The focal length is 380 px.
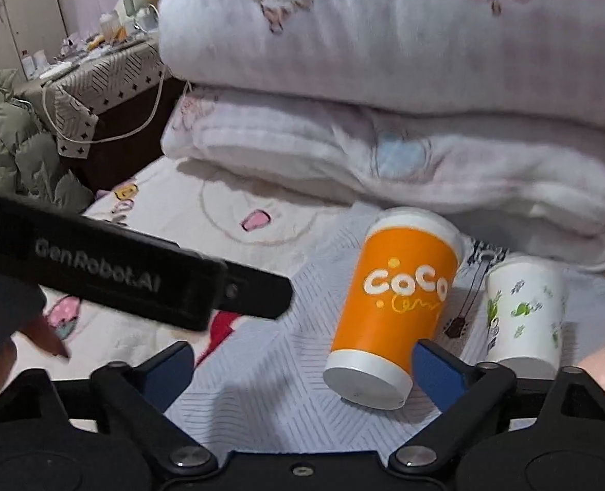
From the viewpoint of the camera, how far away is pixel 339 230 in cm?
42.4

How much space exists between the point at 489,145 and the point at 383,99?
0.117 metres

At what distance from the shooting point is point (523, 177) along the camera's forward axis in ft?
1.011

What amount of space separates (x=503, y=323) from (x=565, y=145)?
0.189 metres

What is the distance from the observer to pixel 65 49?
61.74 inches

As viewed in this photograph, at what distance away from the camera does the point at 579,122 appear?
0.925ft

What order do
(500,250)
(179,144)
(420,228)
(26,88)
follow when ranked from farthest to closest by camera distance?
1. (26,88)
2. (179,144)
3. (500,250)
4. (420,228)

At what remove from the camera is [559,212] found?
29.8cm

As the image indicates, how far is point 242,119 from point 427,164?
0.226 m

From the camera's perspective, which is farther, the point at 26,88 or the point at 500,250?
the point at 26,88

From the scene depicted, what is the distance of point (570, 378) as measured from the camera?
2.99 inches

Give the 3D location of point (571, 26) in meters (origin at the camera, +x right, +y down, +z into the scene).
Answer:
(0.208, -0.173, 0.207)

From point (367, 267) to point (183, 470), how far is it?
0.774 feet

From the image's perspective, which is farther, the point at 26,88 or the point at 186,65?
the point at 26,88

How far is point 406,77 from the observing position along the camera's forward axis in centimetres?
32.8

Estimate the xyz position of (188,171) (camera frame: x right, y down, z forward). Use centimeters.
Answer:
(-18.1, -11.7, 58.3)

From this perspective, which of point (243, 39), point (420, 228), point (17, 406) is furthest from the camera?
point (243, 39)

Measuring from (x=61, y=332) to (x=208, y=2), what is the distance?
41.1 cm

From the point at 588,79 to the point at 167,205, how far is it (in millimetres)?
527

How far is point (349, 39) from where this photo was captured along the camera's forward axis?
0.325 meters

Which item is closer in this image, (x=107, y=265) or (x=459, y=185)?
(x=107, y=265)

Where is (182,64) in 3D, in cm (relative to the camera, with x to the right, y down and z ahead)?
(-15.6, -23.8, 44.5)

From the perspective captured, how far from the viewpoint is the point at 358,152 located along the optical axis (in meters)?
0.410
